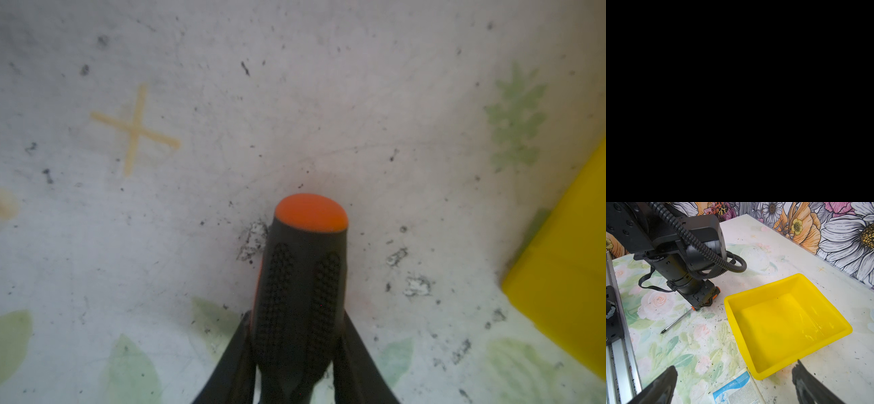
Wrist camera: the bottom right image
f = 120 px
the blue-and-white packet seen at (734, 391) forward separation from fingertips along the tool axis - 8.4 cm
